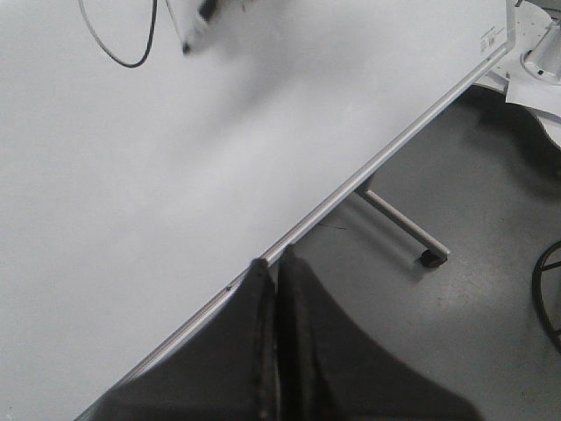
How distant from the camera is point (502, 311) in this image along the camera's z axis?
4.097ft

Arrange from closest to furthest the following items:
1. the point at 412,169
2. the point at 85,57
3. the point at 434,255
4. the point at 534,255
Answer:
the point at 85,57 < the point at 434,255 < the point at 534,255 < the point at 412,169

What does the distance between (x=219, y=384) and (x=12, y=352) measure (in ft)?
1.015

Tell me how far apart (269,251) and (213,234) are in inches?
2.90

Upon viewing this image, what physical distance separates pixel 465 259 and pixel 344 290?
41.0cm

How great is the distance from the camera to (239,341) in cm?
7.9

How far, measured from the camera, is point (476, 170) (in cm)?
155.2

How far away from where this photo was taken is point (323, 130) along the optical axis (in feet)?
1.451

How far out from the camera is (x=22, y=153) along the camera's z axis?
27.8 cm

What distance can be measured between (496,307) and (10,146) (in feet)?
4.314

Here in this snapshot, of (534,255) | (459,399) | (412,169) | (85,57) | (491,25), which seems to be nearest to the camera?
(459,399)

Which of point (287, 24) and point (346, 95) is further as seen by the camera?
point (346, 95)

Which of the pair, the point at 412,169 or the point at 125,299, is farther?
the point at 412,169

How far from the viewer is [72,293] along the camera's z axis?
320 millimetres

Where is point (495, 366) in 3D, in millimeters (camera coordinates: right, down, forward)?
(571, 466, 1155)

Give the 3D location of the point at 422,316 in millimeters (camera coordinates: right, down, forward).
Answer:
(398, 352, 1216)

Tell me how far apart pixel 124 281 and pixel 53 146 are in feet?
0.392

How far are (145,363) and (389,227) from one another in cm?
111.0

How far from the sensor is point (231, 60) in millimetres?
358

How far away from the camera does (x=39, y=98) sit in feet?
0.911

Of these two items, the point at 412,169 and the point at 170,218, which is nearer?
the point at 170,218

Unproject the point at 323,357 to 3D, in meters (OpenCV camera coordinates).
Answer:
(0.007, 0.028, 0.073)

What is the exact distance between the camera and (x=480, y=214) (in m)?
1.442
